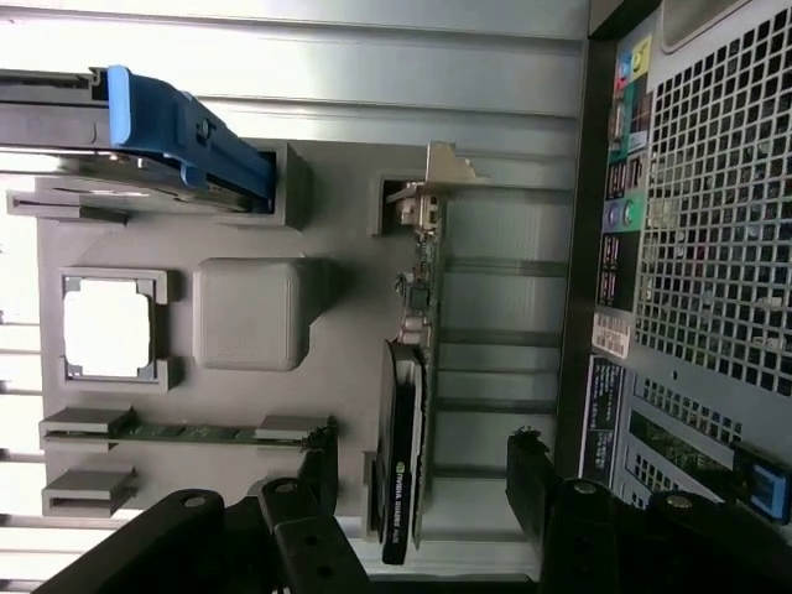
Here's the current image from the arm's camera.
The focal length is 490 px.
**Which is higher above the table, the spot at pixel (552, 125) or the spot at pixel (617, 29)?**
The spot at pixel (617, 29).

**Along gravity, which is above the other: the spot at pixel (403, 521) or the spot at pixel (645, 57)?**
The spot at pixel (403, 521).

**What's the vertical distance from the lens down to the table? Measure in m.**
0.271 m.

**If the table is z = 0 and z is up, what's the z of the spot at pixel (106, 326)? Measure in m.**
0.025 m.

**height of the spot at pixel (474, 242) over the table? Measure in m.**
0.000 m.

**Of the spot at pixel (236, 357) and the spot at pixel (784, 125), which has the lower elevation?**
The spot at pixel (784, 125).

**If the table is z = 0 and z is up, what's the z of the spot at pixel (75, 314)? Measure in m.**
0.025 m.

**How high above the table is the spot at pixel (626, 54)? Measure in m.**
0.027 m.

